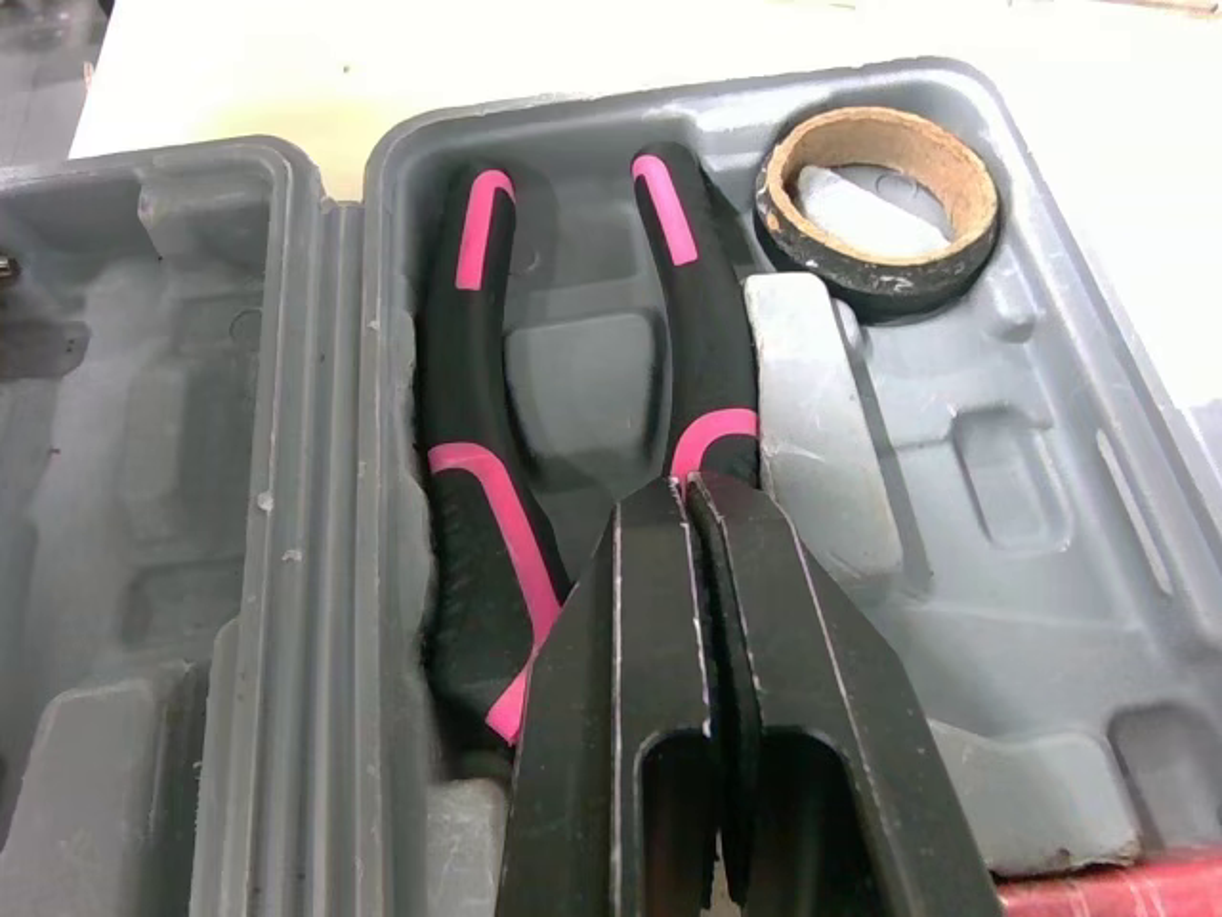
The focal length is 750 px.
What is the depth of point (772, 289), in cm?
11.4
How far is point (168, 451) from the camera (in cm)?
11.8
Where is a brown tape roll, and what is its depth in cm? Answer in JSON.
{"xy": [884, 287], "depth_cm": 11.5}
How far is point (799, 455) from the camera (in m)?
0.102
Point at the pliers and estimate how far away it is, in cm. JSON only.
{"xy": [503, 581], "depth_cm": 9.2}
